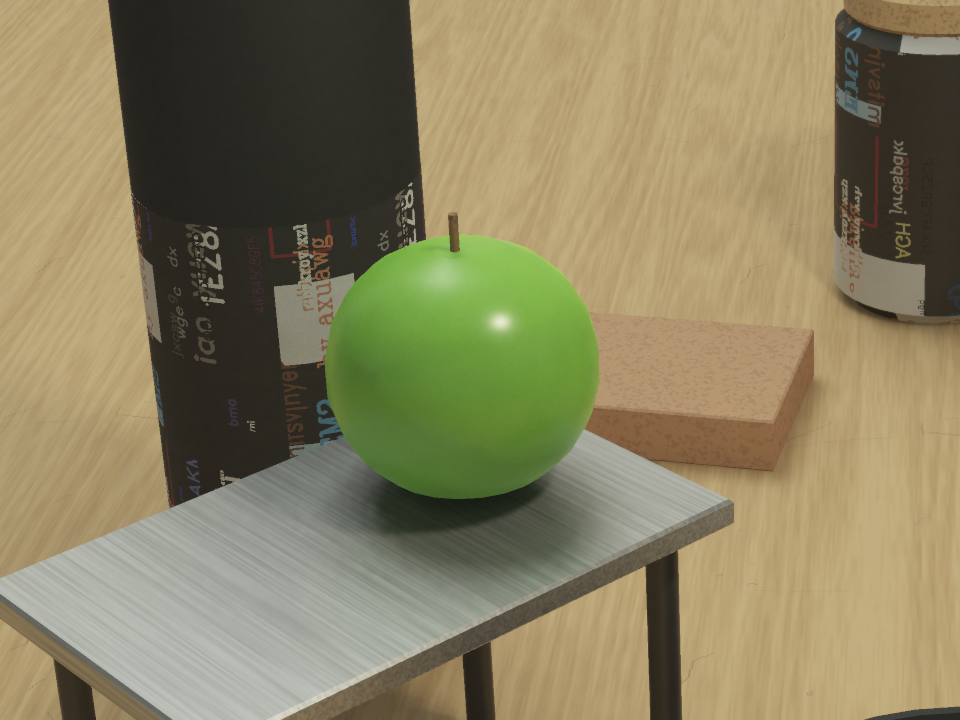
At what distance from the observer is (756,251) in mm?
1100

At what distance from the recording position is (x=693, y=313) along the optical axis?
3.436 ft

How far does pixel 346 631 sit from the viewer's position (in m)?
0.629

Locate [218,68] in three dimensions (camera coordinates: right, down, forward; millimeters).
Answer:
(-73, -82, 728)

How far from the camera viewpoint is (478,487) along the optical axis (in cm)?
66.4

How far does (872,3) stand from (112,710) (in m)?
0.398

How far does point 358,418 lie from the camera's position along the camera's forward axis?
0.662 metres

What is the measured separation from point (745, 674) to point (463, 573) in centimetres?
18.2

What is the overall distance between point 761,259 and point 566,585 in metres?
0.467

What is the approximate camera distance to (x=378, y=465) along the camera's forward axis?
2.196ft

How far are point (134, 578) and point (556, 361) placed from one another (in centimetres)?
12.0

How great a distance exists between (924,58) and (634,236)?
0.189m

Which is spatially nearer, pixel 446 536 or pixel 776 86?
pixel 446 536

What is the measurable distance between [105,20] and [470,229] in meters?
0.383

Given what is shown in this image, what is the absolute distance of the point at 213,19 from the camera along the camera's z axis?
721 millimetres

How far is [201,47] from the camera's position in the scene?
726 mm

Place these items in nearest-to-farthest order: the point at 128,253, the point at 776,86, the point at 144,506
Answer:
the point at 144,506
the point at 128,253
the point at 776,86

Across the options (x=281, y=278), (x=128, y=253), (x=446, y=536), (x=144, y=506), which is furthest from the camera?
(x=128, y=253)

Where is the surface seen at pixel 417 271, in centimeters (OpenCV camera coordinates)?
(-1.6, -2.3, 66.1)

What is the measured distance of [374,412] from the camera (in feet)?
2.152

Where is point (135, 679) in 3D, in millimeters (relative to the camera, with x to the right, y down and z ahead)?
(-82, 76, 615)

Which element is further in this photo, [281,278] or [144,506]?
[144,506]

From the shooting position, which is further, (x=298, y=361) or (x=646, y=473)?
(x=298, y=361)
